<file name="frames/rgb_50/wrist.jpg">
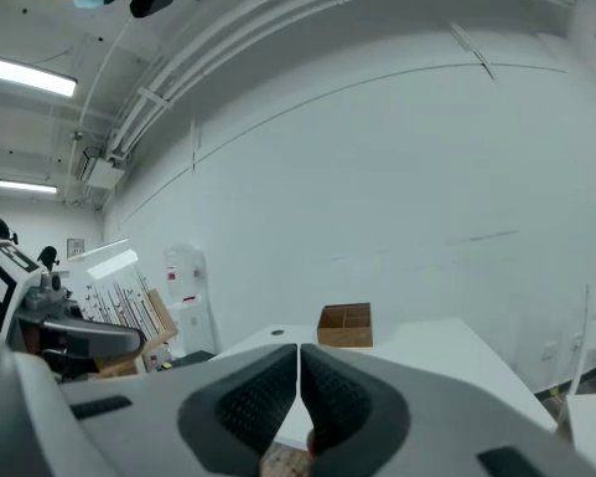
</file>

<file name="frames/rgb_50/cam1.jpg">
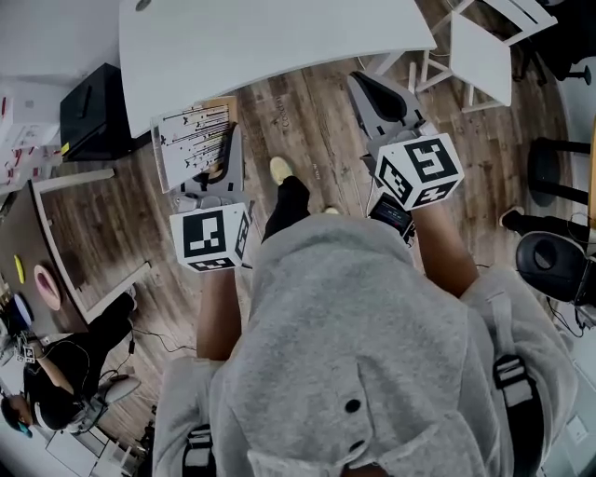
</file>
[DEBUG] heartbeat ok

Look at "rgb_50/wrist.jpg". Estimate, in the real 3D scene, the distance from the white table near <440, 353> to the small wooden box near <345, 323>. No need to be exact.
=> approximately 0.33 m
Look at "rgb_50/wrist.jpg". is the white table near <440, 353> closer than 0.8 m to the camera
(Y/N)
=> Y
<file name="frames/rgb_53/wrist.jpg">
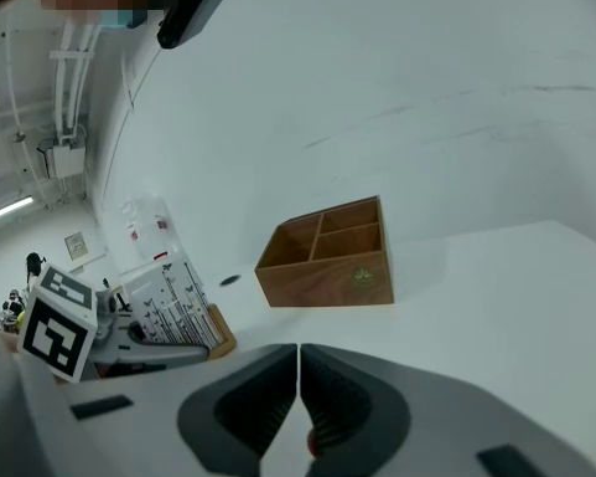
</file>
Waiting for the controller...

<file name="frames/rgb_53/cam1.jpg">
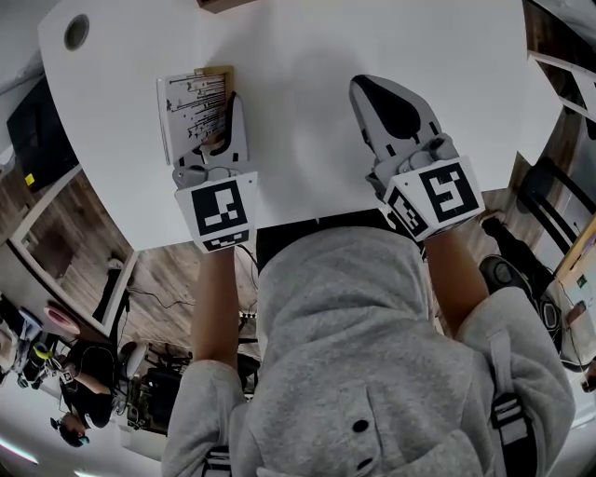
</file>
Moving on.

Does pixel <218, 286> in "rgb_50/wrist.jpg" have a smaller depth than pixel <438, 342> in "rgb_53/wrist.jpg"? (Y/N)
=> N
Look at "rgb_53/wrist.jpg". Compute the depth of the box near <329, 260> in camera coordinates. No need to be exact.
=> approximately 0.23 m
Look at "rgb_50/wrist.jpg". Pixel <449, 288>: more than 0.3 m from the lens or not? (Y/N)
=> Y
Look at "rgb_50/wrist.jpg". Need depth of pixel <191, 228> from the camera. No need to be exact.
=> approximately 1.63 m
